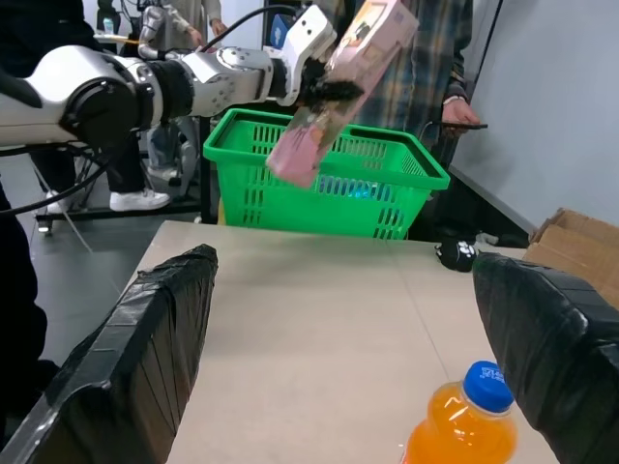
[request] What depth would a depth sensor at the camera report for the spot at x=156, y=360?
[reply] 6.3 centimetres.
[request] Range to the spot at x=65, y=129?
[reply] 30.2 centimetres.
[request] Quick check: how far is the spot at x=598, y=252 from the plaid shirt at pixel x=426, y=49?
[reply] 66.2 centimetres.
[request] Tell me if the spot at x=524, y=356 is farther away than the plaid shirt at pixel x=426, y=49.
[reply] No.
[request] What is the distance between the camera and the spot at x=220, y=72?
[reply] 39.0 centimetres.
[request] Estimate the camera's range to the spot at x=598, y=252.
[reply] 46.5 centimetres.
